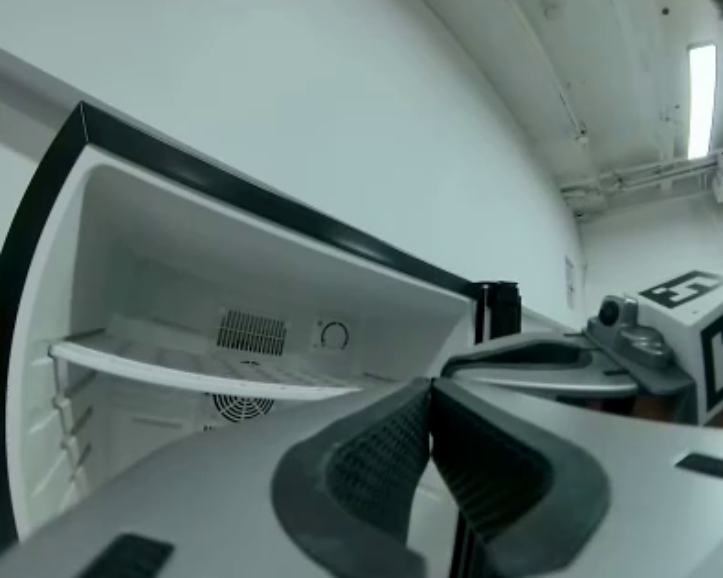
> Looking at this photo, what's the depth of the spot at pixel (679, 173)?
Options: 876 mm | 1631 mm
1631 mm
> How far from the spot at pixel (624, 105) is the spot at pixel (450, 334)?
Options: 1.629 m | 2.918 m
2.918 m
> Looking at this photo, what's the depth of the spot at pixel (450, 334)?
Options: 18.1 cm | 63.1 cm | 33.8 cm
33.8 cm
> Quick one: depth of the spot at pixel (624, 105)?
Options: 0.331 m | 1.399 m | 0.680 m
1.399 m
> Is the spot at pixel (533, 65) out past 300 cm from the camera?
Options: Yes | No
No
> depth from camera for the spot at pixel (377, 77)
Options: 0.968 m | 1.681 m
0.968 m
